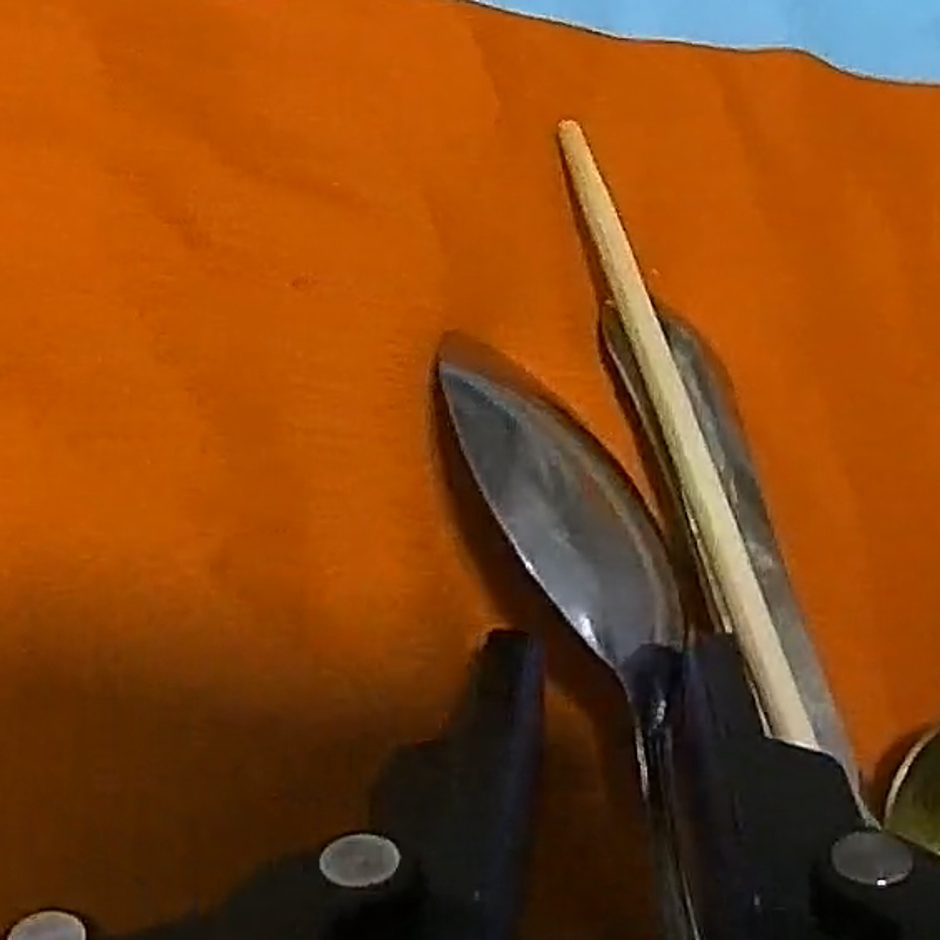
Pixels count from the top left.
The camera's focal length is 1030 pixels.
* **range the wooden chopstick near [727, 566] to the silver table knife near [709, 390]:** 3.0cm
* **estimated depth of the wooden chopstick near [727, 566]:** 13.0cm
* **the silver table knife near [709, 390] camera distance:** 15.0cm
